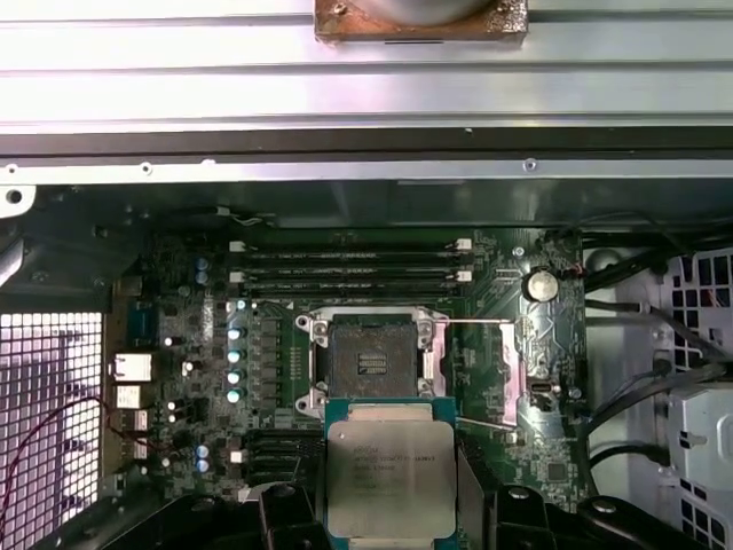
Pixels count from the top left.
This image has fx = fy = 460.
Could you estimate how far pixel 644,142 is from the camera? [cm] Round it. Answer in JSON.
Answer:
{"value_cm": 16}
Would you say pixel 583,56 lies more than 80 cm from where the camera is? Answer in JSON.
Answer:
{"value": false}
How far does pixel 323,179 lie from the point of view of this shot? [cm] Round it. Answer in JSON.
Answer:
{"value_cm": 16}
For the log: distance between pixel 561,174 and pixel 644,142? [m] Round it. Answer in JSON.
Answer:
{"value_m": 0.03}
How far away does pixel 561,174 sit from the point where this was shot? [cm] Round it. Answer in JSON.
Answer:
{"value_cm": 16}
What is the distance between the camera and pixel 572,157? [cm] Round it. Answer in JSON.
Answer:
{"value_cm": 16}
